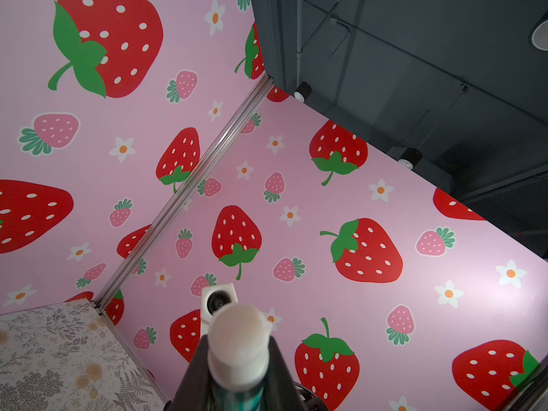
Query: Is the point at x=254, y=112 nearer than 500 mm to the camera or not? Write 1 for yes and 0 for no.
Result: 0
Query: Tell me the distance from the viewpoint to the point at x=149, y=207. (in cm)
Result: 67.5 cm
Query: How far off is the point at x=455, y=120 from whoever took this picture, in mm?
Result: 2773 mm
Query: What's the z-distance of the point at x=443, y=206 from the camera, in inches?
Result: 26.3 in
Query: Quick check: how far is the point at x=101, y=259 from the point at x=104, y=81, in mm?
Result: 483 mm
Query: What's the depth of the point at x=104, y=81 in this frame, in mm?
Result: 396 mm
